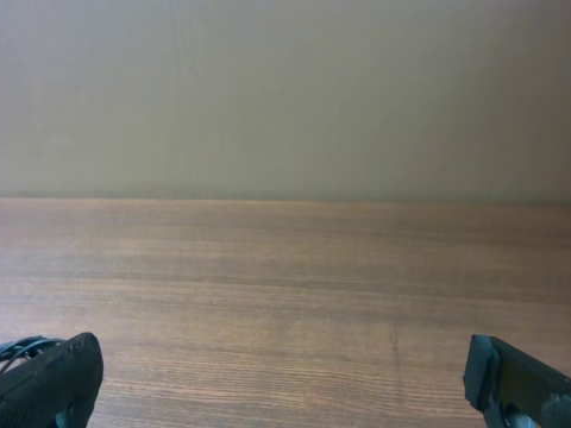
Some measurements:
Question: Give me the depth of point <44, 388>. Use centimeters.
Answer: 7.3 cm

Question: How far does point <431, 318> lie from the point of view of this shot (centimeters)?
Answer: 37.1 cm

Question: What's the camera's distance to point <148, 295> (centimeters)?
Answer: 41.9 cm

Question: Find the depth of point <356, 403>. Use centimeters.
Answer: 29.1 cm

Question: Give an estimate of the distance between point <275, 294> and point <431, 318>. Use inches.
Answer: 6.2 in

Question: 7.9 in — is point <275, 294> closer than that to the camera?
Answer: No

